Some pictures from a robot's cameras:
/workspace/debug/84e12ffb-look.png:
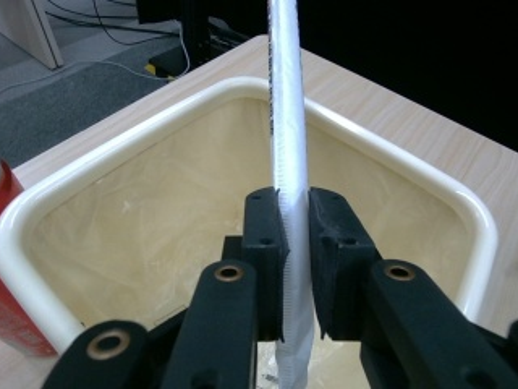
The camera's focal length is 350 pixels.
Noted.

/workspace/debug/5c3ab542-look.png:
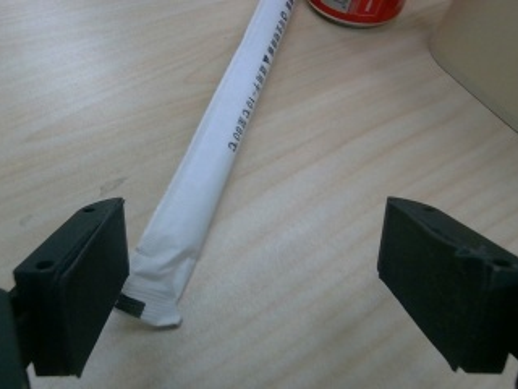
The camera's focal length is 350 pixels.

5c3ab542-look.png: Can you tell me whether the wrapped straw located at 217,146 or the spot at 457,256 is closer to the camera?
the spot at 457,256
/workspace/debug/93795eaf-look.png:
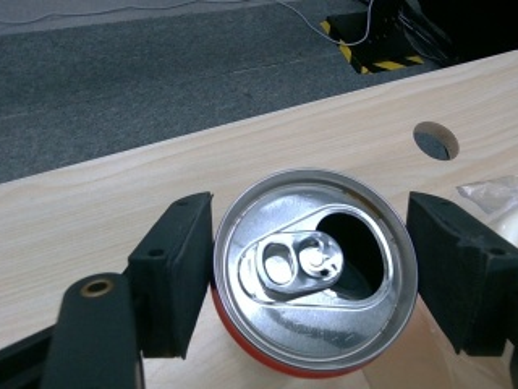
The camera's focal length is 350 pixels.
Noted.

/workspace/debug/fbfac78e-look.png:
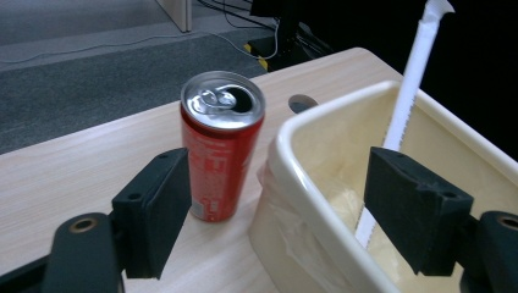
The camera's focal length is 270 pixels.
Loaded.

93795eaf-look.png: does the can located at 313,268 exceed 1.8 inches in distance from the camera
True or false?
true
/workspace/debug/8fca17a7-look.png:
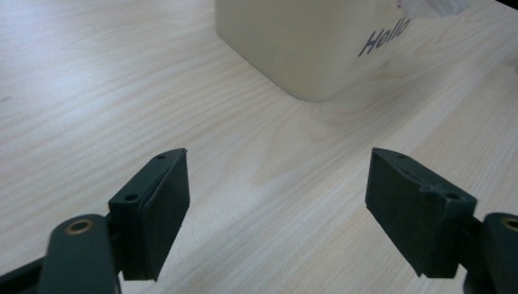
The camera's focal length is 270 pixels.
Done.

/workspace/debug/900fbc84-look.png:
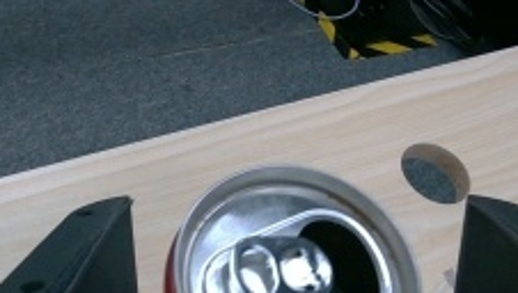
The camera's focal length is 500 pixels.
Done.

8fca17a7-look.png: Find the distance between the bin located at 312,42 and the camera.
7.1 inches
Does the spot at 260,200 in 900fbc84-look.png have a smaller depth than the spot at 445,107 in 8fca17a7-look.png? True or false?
true
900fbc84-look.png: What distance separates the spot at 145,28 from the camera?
51.7 inches
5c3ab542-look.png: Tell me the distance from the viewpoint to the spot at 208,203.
4.9 inches
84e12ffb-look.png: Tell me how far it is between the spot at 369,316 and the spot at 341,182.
5.5 inches
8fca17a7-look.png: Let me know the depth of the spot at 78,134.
6.7 inches
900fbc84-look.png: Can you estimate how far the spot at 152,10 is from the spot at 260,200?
52.6 inches
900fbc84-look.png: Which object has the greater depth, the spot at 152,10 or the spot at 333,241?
the spot at 152,10
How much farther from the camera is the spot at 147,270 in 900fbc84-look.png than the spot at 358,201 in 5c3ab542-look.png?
4.1 inches
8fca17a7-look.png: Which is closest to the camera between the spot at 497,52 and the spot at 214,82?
the spot at 214,82
